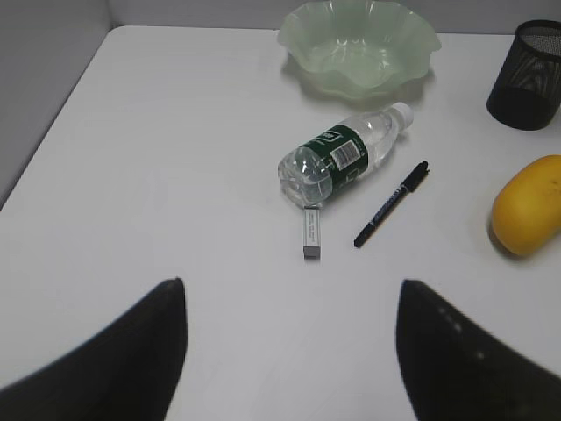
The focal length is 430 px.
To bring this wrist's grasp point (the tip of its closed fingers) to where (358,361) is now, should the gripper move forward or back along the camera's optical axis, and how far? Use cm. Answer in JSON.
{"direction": "forward", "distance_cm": 21.5}

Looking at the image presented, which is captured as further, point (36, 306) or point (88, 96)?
point (88, 96)

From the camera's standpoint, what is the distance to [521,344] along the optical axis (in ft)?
1.149

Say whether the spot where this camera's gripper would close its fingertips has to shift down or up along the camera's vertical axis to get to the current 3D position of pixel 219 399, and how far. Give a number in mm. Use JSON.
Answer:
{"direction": "down", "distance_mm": 114}

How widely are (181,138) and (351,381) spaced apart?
0.326m

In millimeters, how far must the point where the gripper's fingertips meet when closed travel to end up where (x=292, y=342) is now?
239

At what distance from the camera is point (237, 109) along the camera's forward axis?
0.552 m

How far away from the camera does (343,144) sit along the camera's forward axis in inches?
16.54

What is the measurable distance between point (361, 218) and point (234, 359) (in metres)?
0.184

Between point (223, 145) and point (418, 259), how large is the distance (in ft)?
0.822

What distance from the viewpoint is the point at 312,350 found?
1.115ft

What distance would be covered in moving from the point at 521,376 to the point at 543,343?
338 mm

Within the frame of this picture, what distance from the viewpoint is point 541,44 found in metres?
0.491

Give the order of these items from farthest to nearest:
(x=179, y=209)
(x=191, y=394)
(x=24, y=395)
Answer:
(x=179, y=209) > (x=191, y=394) > (x=24, y=395)

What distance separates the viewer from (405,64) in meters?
0.588

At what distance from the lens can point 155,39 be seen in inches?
26.09

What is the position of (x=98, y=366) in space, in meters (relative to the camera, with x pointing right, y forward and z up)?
(-0.033, 0.077, -0.030)

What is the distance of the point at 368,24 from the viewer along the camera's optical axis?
2.034 ft

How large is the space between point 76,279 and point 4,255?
7.5 cm

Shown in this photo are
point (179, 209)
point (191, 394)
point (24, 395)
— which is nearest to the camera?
point (24, 395)

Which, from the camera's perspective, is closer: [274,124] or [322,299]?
[322,299]

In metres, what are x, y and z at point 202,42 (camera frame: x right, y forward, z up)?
(-0.125, 0.663, 0.237)

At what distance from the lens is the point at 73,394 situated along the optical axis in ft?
0.221

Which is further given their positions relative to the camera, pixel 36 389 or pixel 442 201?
pixel 442 201

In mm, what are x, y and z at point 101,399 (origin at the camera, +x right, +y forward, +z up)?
(-30, 70, -33)

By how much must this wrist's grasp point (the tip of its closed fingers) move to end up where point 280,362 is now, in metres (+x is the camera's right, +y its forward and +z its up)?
(-0.006, 0.213, -0.095)

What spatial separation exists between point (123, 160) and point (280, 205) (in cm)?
18.5
